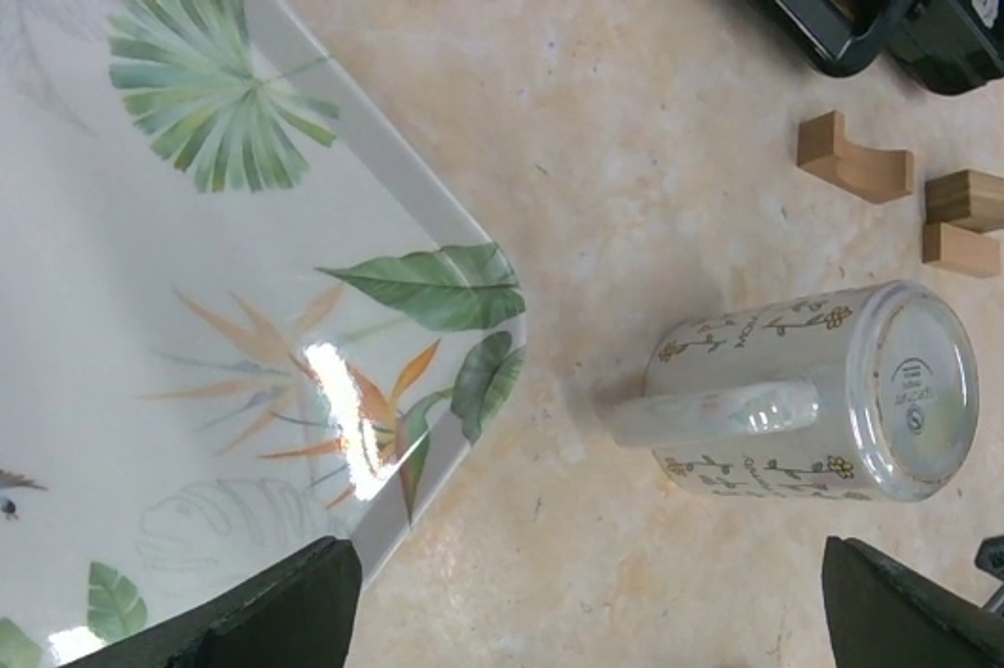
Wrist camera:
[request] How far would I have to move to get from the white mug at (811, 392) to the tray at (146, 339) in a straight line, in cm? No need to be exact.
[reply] About 22 centimeters.
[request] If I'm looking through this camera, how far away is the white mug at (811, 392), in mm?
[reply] About 298 millimeters.
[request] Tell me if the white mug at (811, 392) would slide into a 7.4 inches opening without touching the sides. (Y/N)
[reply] Y.
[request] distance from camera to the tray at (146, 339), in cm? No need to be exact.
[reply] About 26 centimeters.
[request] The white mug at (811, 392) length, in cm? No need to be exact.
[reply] About 14 centimeters.
